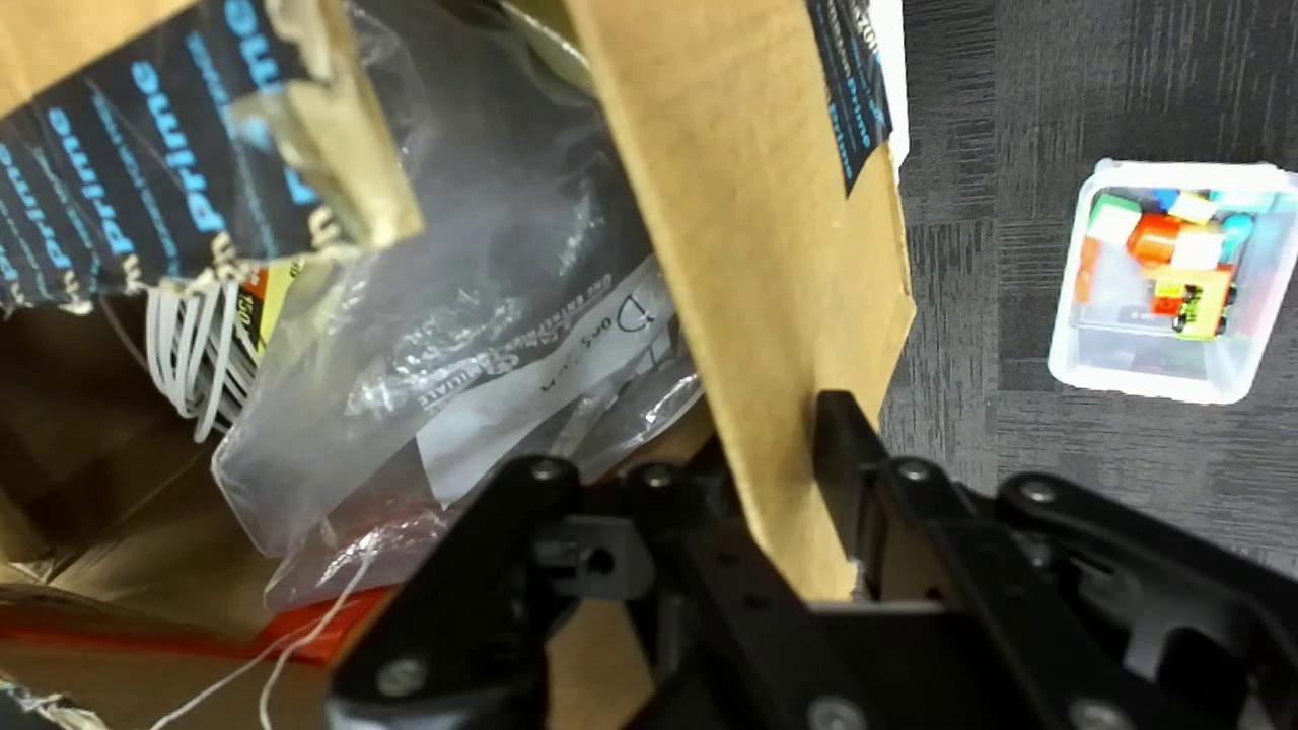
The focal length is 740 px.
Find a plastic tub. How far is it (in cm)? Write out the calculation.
Location: (1182, 251)
Opposite edges: (1156, 397), (1199, 163)
Apparent span = sqrt((1199 - 1156)^2 + (397 - 163)^2) = 238 px
True span: about 34.5 cm
Depth = focal length * true span / apparent span = 740 * 34.5 / 238 = 107.3 cm
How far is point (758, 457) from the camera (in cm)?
13.7
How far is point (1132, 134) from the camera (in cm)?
108.3
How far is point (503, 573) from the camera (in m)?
0.100
